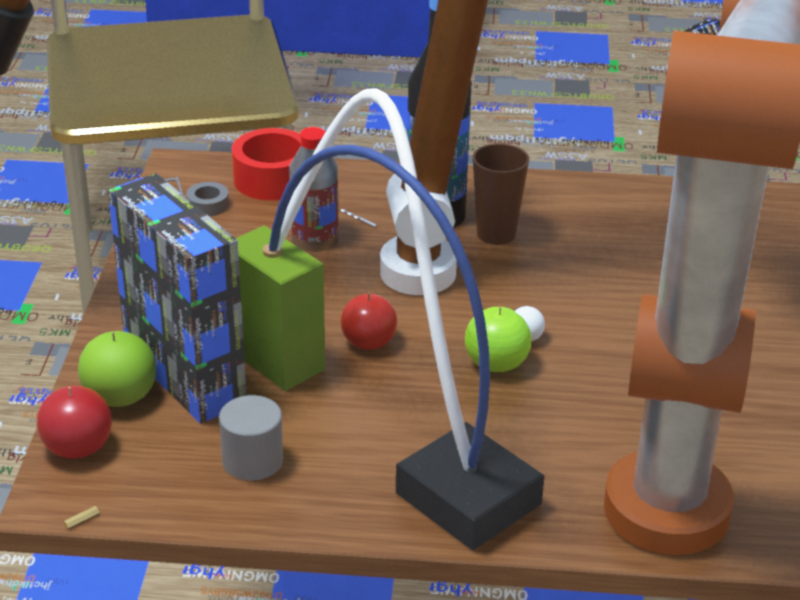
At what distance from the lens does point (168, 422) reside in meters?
1.63

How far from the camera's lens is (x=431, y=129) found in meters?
1.71

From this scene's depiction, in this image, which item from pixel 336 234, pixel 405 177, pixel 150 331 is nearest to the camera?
pixel 405 177

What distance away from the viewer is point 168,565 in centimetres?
249.9

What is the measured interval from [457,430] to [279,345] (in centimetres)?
25.0

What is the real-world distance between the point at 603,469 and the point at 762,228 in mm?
516

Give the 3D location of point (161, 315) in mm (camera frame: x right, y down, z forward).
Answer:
(-246, 16, 1608)

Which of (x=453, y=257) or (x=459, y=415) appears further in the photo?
(x=453, y=257)

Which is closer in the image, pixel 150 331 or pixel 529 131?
pixel 150 331

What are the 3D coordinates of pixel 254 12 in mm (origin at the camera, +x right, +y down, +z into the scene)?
(-286, -565, 3065)

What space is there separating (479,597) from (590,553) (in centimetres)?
99.8

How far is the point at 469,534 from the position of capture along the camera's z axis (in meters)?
1.47

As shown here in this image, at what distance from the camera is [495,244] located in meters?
1.91

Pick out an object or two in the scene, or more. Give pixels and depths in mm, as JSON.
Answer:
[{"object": "bottle", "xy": [319, 200], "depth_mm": 1850}]

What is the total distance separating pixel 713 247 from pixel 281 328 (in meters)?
0.54

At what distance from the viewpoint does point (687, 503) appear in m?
1.48

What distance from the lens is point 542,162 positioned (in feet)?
11.63

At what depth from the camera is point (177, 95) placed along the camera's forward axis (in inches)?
110.92
